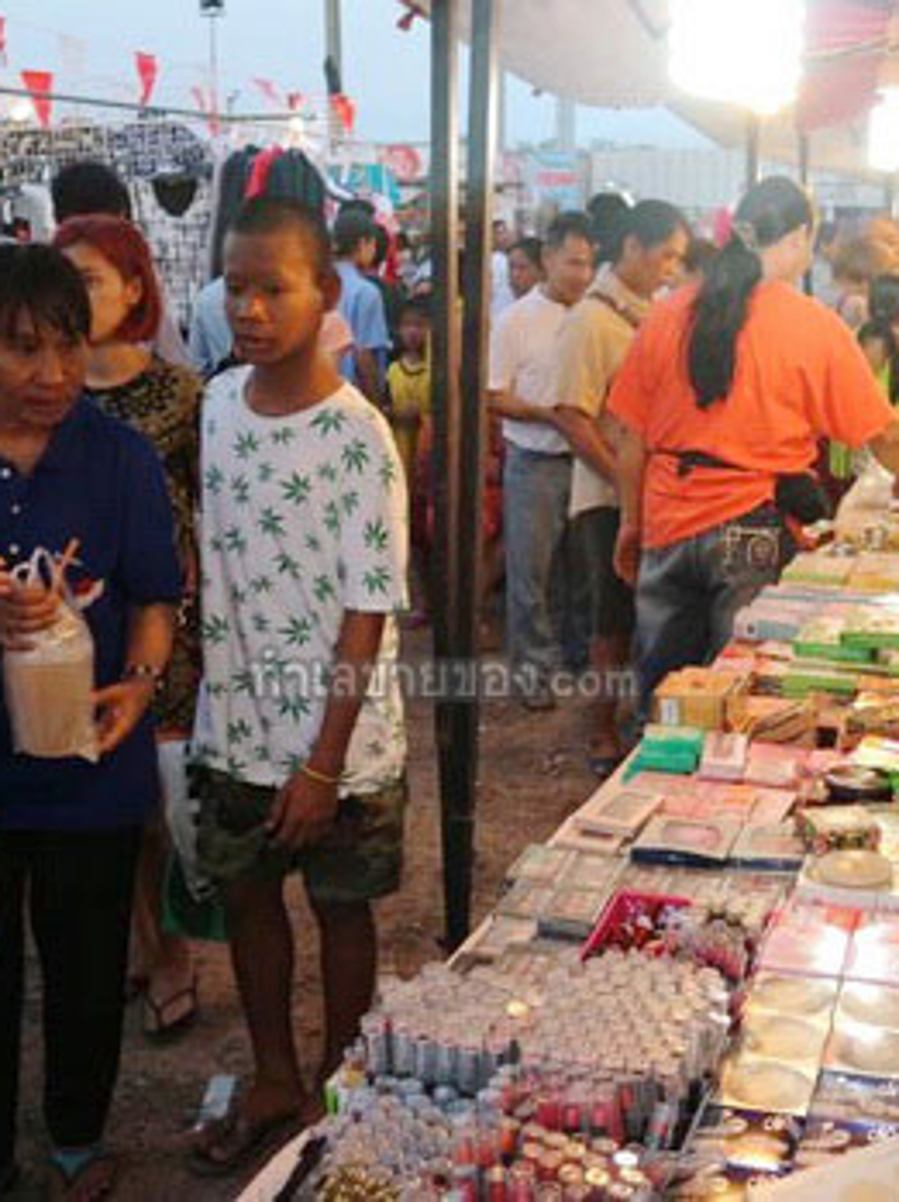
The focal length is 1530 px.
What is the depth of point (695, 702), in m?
3.240
